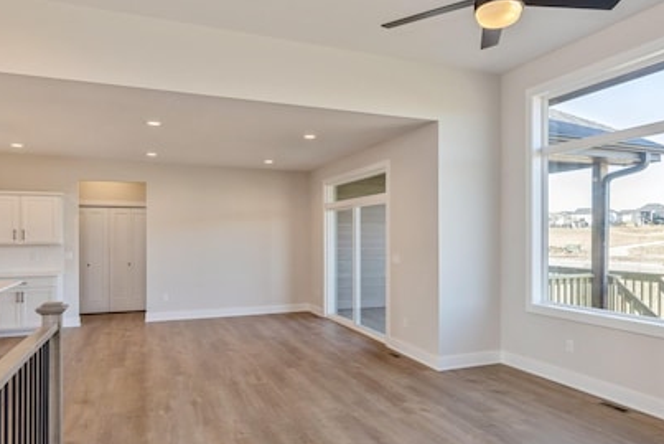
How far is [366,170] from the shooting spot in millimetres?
6562

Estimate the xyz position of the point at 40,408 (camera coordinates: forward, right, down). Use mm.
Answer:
(2389, -1464, 940)

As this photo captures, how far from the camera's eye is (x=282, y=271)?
8.72 m

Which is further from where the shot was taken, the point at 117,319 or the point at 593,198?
the point at 117,319

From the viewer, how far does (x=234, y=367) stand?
5.10 m

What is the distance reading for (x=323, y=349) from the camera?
5.86 m

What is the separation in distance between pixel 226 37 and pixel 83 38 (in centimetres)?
111

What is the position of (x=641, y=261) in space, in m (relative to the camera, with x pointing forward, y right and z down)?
(3.84, 2.63, 0.34)

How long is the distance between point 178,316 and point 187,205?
1894 millimetres

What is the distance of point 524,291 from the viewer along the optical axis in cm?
483

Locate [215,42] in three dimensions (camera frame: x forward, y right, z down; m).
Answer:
(4.10, -1.01, -1.55)

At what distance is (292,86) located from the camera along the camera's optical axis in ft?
14.2

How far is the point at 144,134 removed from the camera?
226 inches

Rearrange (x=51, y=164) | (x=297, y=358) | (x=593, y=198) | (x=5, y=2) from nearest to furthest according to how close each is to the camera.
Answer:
(x=5, y=2)
(x=593, y=198)
(x=297, y=358)
(x=51, y=164)

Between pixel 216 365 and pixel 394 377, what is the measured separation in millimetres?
1977

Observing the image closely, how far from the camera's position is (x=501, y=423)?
3.47 meters

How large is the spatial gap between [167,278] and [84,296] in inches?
78.1

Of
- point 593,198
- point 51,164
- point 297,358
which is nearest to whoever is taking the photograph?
point 593,198

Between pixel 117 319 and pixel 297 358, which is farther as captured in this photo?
pixel 117 319

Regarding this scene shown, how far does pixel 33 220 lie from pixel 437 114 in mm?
5980

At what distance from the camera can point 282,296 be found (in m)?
8.72

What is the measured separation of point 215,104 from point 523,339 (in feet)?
12.9

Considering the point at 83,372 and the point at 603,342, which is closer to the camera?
the point at 603,342
